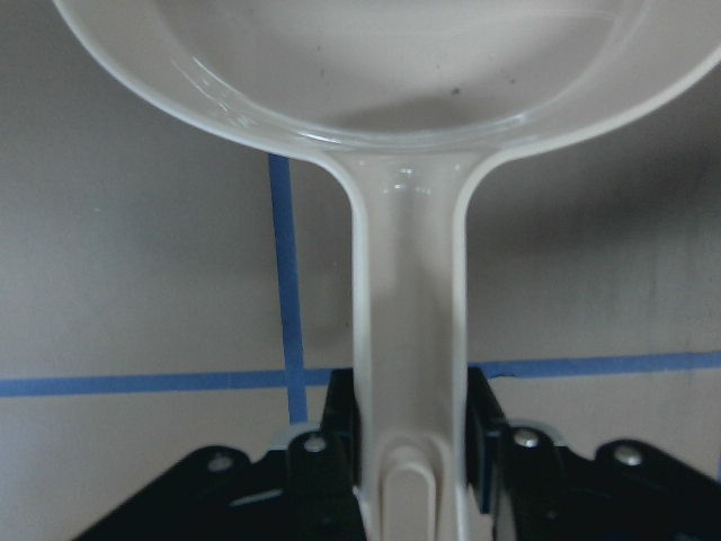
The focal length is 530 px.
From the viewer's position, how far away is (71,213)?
0.848 feet

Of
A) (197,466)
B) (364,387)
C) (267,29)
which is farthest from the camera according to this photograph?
(267,29)

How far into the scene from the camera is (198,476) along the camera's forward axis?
9.8cm

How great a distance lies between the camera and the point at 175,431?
0.28 metres

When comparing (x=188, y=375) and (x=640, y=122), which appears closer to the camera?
(x=640, y=122)

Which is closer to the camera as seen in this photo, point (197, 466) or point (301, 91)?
point (197, 466)

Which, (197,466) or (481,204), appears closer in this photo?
(197,466)

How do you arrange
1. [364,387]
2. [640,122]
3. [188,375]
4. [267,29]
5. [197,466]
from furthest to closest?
1. [188,375]
2. [640,122]
3. [267,29]
4. [364,387]
5. [197,466]

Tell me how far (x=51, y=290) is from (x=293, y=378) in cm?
13.0

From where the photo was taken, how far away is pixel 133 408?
11.07 inches

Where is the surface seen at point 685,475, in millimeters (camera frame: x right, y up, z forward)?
(59, -38, 98)

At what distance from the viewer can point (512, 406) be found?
0.939 feet

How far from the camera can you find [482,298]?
273 millimetres

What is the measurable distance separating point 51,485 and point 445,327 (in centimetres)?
26.8

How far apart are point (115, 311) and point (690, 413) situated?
1.029 ft

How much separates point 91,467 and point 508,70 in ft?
0.95

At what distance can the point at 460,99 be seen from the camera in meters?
0.19

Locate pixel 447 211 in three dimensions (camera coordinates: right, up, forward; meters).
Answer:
(0.021, 0.016, 0.144)

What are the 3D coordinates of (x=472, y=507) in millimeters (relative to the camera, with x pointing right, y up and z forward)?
(37, -85, 188)

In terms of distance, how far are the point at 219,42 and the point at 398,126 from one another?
69mm

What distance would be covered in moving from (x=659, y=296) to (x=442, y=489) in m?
0.19

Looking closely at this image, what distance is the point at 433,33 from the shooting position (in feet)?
0.62

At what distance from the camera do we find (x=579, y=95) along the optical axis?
0.18 m
